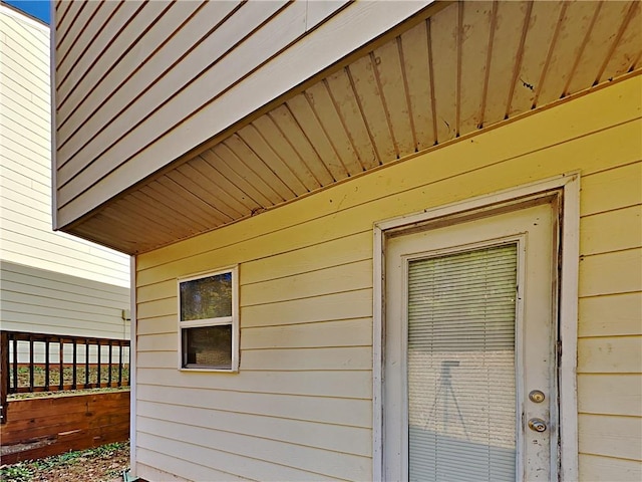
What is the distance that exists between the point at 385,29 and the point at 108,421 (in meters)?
5.47

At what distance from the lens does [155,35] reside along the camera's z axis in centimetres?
196

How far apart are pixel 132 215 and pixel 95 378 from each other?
13.2 ft

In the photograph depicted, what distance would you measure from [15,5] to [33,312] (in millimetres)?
4451

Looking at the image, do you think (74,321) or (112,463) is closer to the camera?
(112,463)

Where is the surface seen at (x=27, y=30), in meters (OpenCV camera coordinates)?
(-4.42, -3.17, 5.38)

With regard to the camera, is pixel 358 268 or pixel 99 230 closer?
pixel 358 268

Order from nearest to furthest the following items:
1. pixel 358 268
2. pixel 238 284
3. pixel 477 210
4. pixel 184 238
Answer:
pixel 477 210
pixel 358 268
pixel 238 284
pixel 184 238

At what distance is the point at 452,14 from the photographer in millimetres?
1062

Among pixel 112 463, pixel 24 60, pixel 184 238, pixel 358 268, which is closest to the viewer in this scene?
pixel 358 268

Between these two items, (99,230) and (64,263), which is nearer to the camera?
(99,230)

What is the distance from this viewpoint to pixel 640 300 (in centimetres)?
126

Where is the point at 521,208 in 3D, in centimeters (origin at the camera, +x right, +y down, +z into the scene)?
(88, -14, 157)

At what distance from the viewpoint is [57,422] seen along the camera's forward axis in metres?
4.11

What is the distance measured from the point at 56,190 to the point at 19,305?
123 inches

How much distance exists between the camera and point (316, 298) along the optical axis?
7.23ft

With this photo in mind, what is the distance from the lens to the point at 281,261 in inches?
95.3

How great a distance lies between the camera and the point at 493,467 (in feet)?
5.09

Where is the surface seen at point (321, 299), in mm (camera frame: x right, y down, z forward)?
(3, 359, 2178)

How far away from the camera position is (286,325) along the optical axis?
2.34 meters

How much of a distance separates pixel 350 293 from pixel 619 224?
48.6 inches

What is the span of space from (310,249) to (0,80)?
225 inches

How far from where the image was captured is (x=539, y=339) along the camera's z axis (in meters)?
1.47
